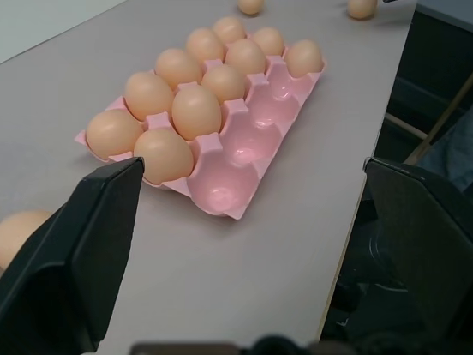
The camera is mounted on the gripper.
<question>At what distance from the camera does the smooth orange-tan egg at (113, 131) appear?</question>
<answer>Its depth is about 9.2 inches.</answer>
<question>the smooth orange-tan egg at (113, 131) how wide</question>
<answer>Around 1.5 inches across.</answer>
